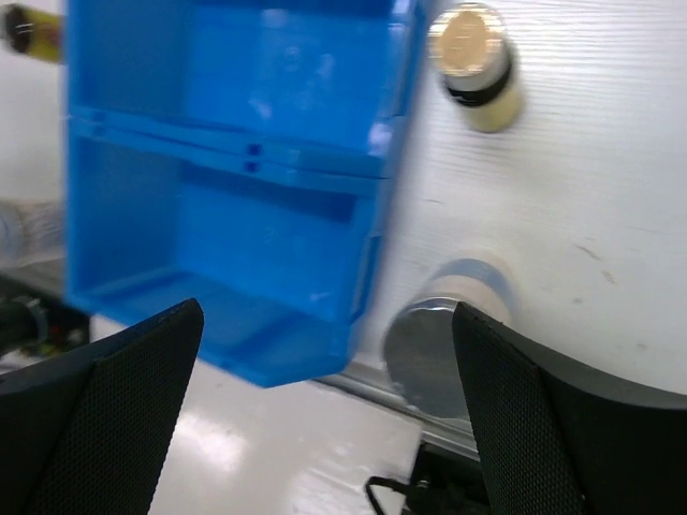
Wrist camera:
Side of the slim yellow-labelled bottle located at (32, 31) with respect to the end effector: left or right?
Left

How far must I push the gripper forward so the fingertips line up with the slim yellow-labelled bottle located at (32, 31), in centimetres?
26.2 cm

